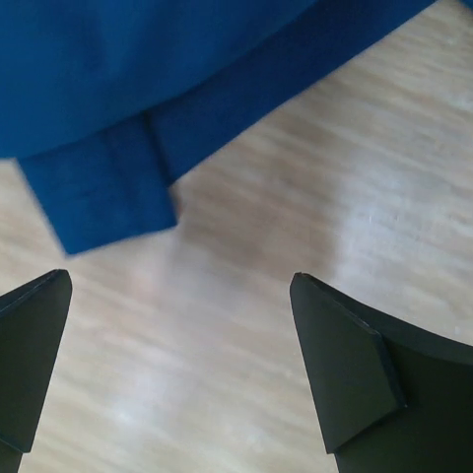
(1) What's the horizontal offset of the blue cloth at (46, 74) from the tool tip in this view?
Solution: The horizontal offset in the image from the tool tip to the blue cloth at (46, 74) is 2.0 inches to the left.
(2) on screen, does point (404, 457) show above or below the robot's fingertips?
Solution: Point (404, 457) appears below the robot's fingertips in the picture.
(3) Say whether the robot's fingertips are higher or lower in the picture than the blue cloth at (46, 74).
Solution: The robot's fingertips are lower in the picture.
